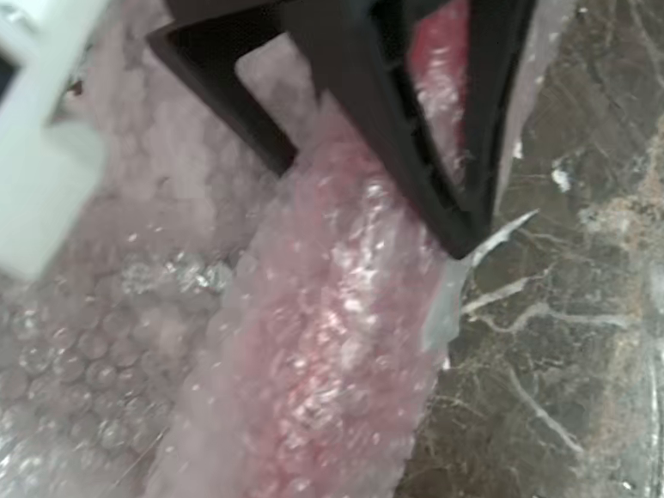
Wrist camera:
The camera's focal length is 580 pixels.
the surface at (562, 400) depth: 18.9 centimetres
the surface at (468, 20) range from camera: 14.2 centimetres
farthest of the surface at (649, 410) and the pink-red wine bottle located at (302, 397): the surface at (649, 410)
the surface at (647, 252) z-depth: 19.2 centimetres
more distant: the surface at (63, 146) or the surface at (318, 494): the surface at (318, 494)
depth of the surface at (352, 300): 14.7 centimetres
